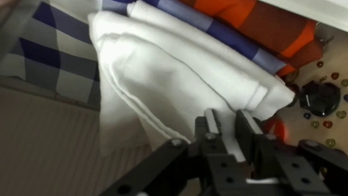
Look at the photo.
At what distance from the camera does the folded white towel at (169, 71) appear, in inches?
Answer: around 7 inches
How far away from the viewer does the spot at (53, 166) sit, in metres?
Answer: around 0.35 metres
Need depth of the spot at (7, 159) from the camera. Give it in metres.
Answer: around 0.33 metres
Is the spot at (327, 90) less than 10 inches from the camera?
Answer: yes
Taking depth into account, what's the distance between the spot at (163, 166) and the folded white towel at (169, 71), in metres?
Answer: around 0.08 metres
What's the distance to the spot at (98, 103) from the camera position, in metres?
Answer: around 0.38 metres
